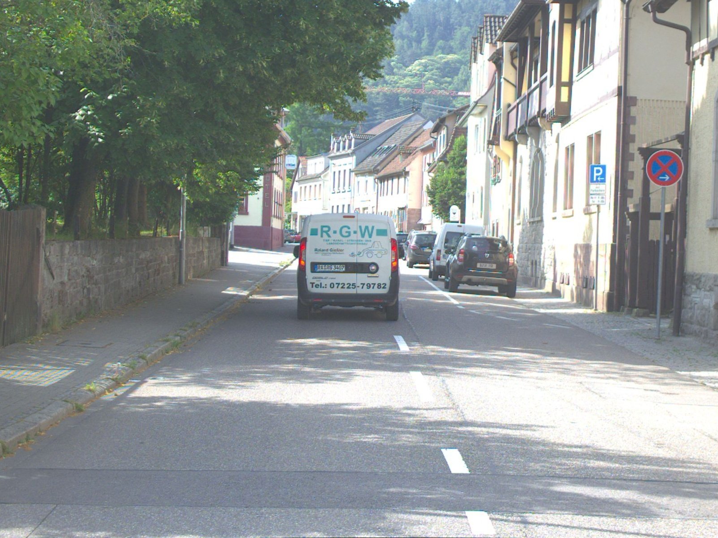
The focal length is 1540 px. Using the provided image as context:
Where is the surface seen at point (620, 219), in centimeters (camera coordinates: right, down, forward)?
(581, -110, 3412)

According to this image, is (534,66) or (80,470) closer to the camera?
(80,470)

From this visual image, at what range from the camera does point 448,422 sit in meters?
12.1

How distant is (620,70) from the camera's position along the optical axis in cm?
3500

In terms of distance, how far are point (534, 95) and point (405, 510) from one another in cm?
4517

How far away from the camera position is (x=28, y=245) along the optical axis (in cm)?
1730

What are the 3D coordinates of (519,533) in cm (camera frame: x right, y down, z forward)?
(82, 134, 781)

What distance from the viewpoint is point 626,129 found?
33960 mm

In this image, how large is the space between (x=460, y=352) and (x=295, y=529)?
11.6m

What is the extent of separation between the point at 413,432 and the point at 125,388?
13.1ft

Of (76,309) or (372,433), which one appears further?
(76,309)

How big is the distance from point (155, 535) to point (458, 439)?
3.95 metres

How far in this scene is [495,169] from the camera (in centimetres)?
7334

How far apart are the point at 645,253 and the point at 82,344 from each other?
17.6m

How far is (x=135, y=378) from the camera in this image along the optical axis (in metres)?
15.0

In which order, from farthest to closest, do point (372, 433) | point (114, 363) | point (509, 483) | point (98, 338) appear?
point (98, 338)
point (114, 363)
point (372, 433)
point (509, 483)

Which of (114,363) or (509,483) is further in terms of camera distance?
(114,363)

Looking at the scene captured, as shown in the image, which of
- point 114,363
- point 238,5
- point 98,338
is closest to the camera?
point 114,363

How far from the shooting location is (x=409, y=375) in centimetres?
1587

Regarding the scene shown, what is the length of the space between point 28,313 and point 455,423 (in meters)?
7.27

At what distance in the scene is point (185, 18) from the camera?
22399mm

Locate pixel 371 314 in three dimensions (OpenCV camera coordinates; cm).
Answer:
(22, 80, 2749)

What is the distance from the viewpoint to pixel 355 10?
25.2 metres
